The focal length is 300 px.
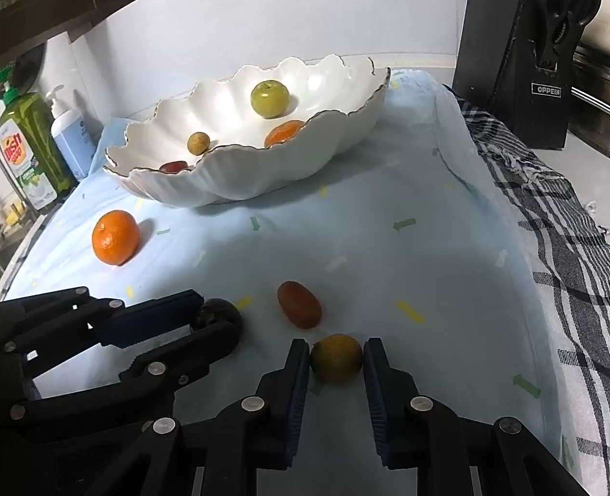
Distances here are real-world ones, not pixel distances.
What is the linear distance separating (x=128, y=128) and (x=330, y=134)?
0.25m

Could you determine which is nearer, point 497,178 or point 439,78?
point 497,178

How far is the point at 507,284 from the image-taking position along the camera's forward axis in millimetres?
125

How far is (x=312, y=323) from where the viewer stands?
142 mm

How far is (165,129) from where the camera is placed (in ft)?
1.05

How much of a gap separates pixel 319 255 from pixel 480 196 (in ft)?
0.39

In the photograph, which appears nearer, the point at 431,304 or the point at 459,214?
the point at 431,304

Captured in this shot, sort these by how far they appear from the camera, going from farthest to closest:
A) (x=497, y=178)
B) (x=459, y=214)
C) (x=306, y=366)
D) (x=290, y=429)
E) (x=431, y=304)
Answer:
(x=497, y=178)
(x=459, y=214)
(x=431, y=304)
(x=306, y=366)
(x=290, y=429)

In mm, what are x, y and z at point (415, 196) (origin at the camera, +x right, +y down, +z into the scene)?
(75, -36, 195)

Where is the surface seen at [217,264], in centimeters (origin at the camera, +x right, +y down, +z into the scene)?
(-5.7, 1.0, 19.0)

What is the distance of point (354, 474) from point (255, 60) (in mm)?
456

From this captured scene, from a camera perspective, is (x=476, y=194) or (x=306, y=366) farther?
(x=476, y=194)

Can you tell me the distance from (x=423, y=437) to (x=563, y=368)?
0.10 meters

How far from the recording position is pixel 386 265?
159 millimetres

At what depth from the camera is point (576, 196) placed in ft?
0.56

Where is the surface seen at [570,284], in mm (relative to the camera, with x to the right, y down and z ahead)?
(160, 19, 127)

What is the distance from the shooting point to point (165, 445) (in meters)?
0.06

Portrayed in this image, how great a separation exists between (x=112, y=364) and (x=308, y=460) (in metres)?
0.14

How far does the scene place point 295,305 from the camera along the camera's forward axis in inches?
5.74

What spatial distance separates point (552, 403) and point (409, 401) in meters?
0.08

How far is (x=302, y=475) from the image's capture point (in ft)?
0.31

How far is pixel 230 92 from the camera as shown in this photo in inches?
14.08

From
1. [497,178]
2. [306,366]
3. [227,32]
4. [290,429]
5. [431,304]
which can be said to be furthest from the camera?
[227,32]
